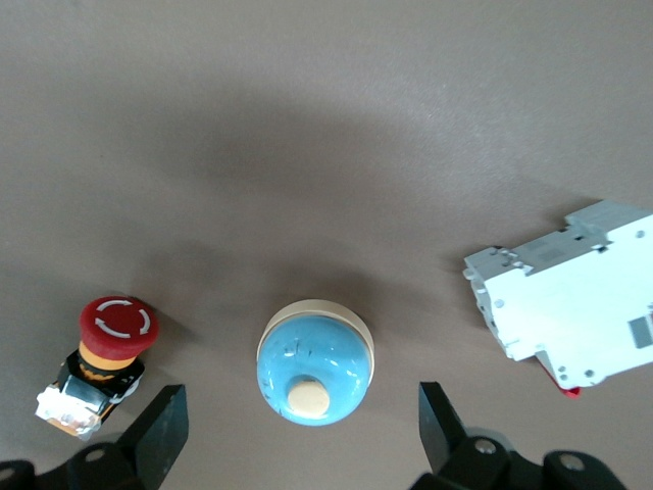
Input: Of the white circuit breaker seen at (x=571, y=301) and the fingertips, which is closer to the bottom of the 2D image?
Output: the fingertips
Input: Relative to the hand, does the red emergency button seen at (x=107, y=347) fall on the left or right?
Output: left
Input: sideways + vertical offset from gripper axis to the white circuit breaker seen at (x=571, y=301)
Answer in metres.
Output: right 0.114m / up 0.036m
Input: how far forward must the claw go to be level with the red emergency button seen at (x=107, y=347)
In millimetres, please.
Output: about 29mm
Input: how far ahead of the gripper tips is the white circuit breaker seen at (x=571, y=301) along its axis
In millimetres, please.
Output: about 6mm
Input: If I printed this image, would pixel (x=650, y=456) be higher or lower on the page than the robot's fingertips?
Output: lower
